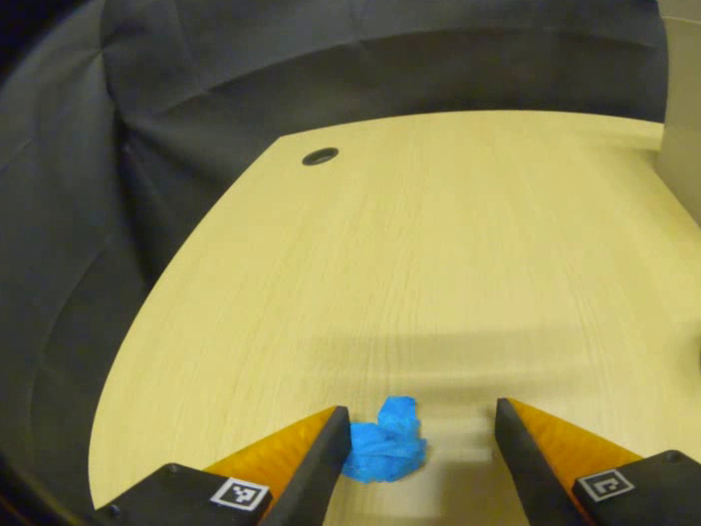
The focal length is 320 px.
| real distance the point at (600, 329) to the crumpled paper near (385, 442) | 0.163 m |
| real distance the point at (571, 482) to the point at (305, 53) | 0.744 m |
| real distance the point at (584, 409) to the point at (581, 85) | 0.635 m |
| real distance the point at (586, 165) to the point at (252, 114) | 0.681 m |
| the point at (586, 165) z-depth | 0.295 m |
